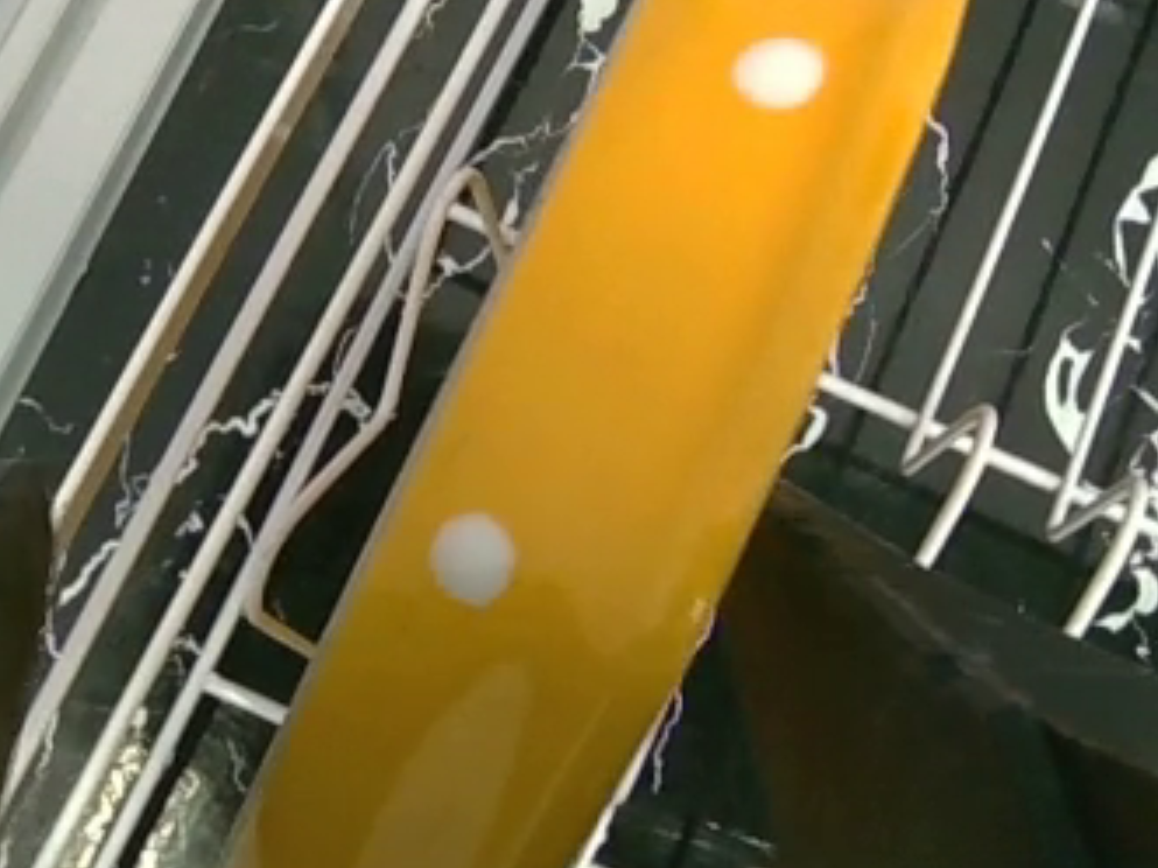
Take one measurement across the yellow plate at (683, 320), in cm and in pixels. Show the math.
Physical span ≈ 2.7 cm
Edge pixels: (443, 389), (746, 535)
Apparent span = √((746 - 443)² + (535 - 389)²) = 336 px
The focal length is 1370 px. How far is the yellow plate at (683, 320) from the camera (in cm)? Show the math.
Distance from the camera = focal length × physical span / apparent span = 1370 × 2.7 / 336 = 11.0 cm
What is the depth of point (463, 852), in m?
0.106
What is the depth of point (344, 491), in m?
0.297
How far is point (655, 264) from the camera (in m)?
0.109
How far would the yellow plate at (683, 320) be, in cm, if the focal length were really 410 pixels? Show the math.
Distance from the camera = focal length × physical span / apparent span = 410 × 2.7 / 336 = 3.3 cm
